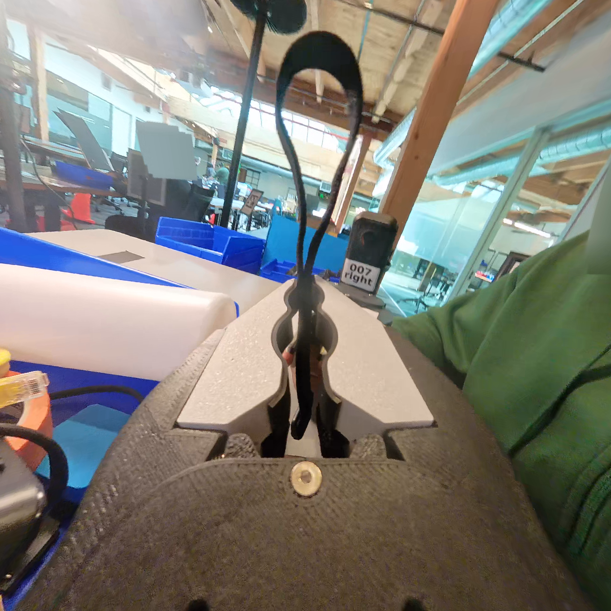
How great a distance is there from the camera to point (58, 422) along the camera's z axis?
0.628 ft

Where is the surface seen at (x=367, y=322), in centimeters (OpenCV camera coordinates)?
(2.4, 0.6, 9.8)

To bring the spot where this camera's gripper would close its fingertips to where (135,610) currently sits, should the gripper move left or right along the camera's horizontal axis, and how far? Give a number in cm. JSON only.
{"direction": "left", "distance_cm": 2.4}

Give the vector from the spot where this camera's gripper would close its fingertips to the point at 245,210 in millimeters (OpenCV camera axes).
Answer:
(-655, -1026, 2648)

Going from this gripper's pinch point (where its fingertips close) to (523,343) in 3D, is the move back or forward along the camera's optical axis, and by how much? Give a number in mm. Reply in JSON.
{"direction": "forward", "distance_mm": 116}

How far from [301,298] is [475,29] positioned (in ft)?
6.740

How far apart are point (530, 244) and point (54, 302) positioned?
487.8 centimetres

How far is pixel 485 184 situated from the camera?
12.342 ft

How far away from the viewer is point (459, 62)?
54.14 inches

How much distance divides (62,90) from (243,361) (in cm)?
713.7

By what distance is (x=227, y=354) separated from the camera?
8.4 cm

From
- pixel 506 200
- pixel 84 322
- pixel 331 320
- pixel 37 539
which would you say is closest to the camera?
pixel 331 320

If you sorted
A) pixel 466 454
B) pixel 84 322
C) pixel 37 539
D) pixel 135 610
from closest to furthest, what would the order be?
pixel 135 610, pixel 466 454, pixel 37 539, pixel 84 322

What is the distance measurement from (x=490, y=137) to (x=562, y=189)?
1.712 m

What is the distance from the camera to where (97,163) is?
2243mm

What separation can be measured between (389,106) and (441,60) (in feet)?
14.471

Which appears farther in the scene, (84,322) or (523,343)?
(523,343)

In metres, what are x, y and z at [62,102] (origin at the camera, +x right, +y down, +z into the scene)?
(-4.266, -3.566, 4.506)

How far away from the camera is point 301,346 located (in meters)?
0.138

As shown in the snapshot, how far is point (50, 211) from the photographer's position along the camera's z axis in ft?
6.235

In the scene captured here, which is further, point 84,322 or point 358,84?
point 84,322

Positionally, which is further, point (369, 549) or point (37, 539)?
point (37, 539)

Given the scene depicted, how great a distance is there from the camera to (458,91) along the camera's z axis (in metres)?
1.421

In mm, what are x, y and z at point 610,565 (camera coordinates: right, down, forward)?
(175, 149, 147)

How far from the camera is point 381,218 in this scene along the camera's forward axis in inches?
9.81

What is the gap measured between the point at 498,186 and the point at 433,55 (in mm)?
1938

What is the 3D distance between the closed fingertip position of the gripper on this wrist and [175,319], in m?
0.090
